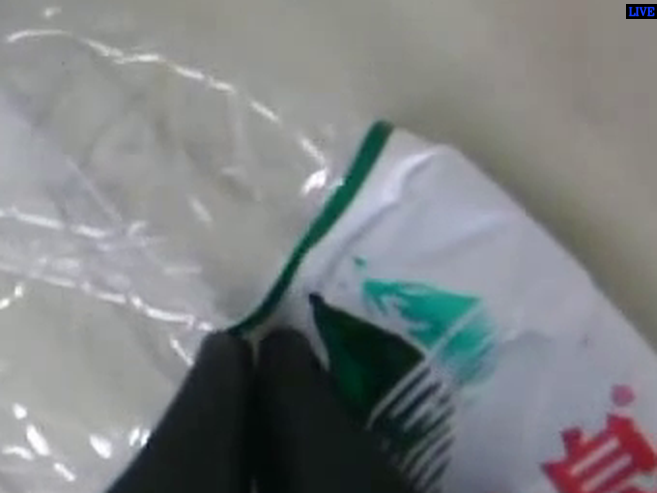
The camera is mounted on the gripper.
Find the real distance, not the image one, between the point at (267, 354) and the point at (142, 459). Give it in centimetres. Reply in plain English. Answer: About 2.5 cm.
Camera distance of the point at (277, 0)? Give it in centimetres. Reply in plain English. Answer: Somewhere near 10.1 cm.
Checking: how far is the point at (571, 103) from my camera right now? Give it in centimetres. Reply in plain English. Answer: Roughly 9.0 cm.
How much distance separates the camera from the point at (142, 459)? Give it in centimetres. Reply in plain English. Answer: That's 8.7 cm.
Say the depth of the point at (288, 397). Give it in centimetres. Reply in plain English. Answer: Depth: 9.9 cm.
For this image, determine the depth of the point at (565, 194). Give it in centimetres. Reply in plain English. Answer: Estimated at 9.4 cm.
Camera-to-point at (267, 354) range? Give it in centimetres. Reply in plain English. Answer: It's roughly 10.9 cm from the lens.
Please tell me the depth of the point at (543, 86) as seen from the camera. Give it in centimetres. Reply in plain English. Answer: Around 9.0 cm.
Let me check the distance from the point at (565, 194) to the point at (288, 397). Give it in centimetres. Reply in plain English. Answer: It comes to 3.4 cm.
